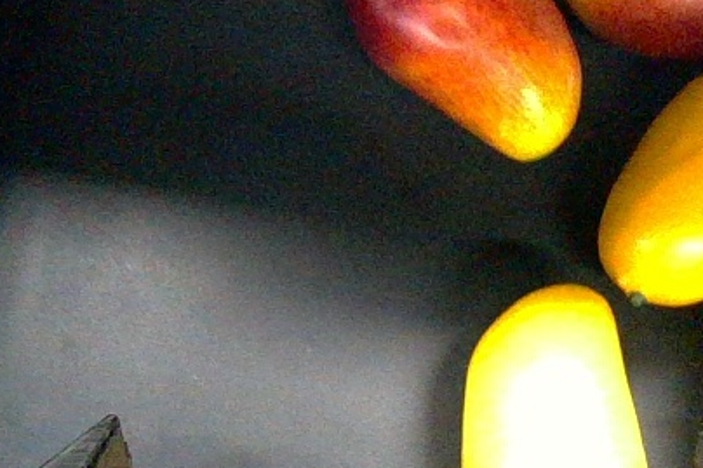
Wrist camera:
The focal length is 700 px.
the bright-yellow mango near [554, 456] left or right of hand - Right.
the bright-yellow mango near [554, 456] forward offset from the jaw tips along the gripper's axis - 9 cm.
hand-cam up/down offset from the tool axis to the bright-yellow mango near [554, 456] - Down 9 cm.
